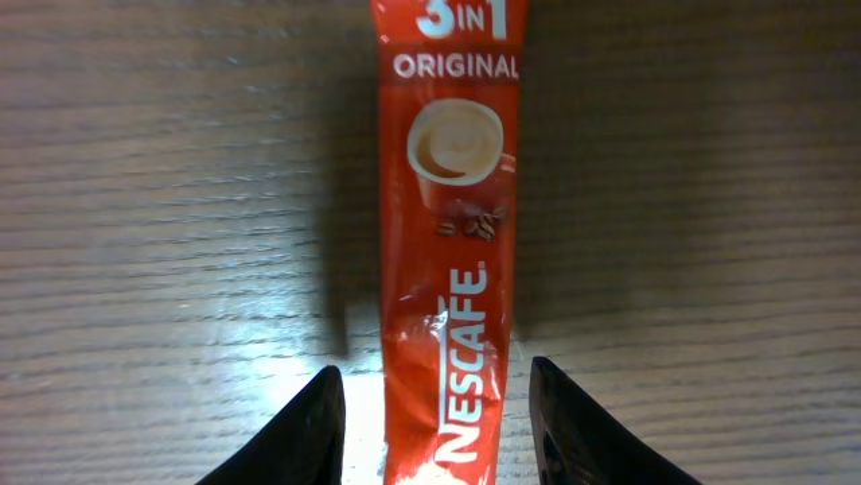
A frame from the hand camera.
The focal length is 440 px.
What's the distance to the red packet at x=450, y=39 from the camera position? Answer in cm.
8
how far should the hand go to the side and up or down to be in front of the red packet
Answer in cm. Positive means right and up.
(+0, +7)
